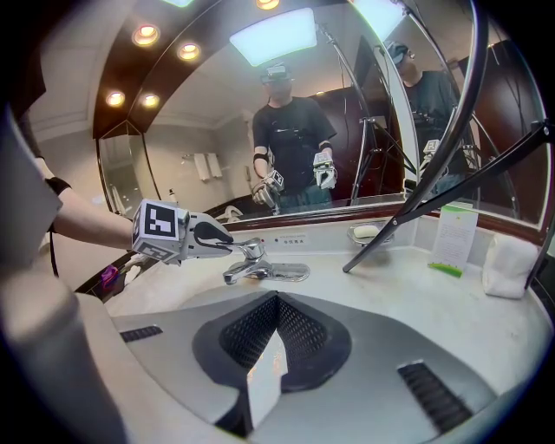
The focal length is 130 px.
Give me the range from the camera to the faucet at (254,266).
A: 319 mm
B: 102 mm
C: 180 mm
A

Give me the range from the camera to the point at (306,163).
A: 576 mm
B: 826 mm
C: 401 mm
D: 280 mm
B

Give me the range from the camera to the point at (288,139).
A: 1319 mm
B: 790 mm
B

